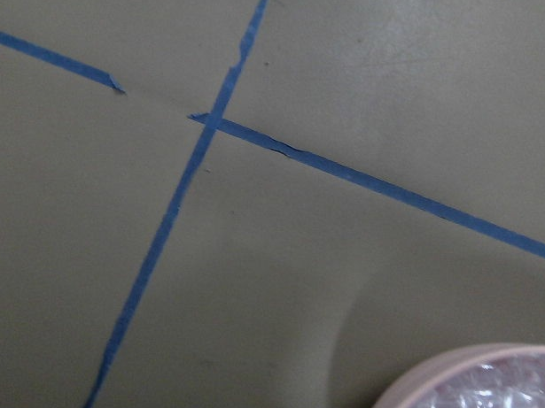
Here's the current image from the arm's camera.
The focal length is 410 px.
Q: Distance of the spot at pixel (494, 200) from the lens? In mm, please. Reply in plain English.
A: Looks like 310 millimetres.
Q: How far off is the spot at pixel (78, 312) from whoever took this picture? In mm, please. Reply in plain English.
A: Roughly 309 millimetres.
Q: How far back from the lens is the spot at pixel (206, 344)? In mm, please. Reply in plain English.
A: Estimated at 307 millimetres.
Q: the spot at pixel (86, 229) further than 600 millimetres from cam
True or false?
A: False.
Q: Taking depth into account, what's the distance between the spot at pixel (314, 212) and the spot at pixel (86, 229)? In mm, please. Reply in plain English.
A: Close to 175 millimetres.
